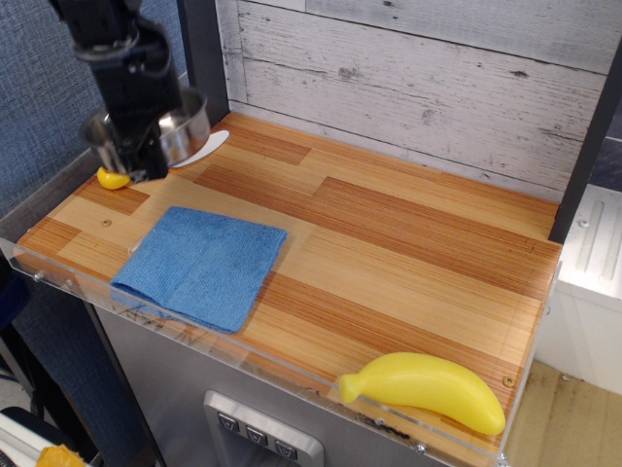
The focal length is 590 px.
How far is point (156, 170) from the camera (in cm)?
42.0
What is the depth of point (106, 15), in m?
0.33
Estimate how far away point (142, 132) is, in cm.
36.5
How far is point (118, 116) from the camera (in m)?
0.38
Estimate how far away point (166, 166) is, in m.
0.41
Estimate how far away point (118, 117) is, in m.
0.38
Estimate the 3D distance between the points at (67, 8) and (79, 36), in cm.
1.7
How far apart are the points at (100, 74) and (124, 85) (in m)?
0.01
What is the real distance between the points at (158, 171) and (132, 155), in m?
0.07
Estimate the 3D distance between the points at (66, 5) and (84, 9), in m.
0.009
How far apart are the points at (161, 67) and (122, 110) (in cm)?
4.0
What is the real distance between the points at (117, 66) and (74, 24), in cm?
3.2
